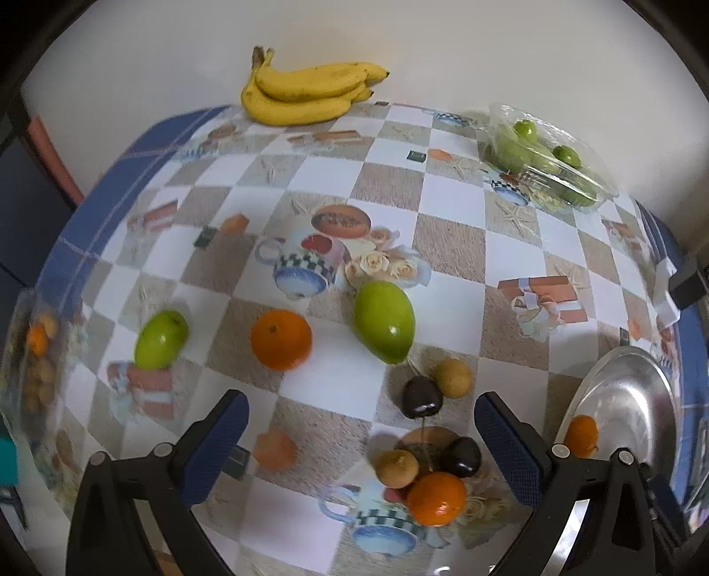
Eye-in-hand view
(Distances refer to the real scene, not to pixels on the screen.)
dist the point at (217, 277) to the point at (379, 282)? Use a full sentence.
The straight-line distance between the point at (217, 277) and the point at (379, 282) is 5.5 inches.
Say which is more distant from the camera: the point at (351, 118) or the point at (452, 376). Use a full sentence.
Comparing how far the point at (351, 118) and the point at (452, 376) are from the camera, the farther is the point at (351, 118).
What depth would a depth sensor at the camera report for the small green fruit near (160, 339)? Use a full sentence.
As far as I can tell, the small green fruit near (160, 339) is 6.2 inches from the camera.
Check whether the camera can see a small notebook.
No
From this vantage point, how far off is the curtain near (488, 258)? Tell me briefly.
I don't see any curtain in this image.
